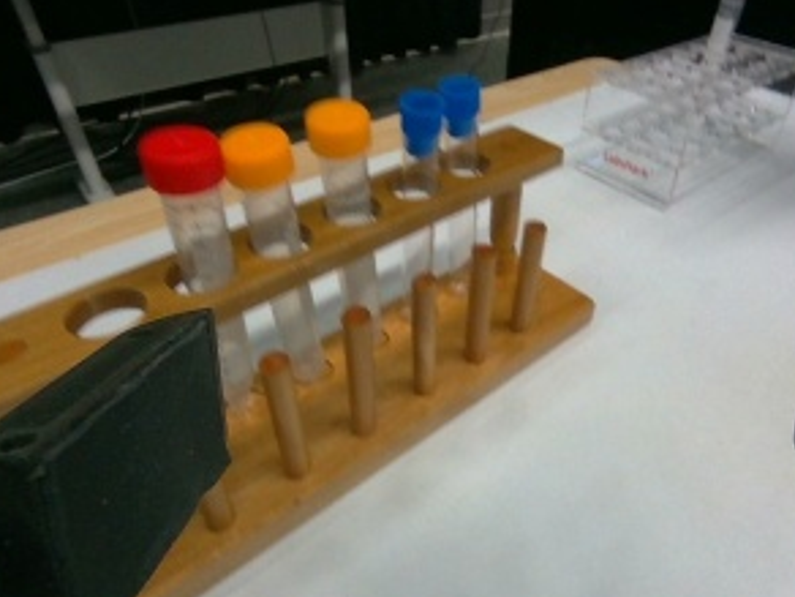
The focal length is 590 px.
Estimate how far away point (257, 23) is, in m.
1.622
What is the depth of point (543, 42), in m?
1.467
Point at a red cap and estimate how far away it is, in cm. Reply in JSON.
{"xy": [181, 154], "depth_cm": 16.1}
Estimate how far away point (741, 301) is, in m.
0.327
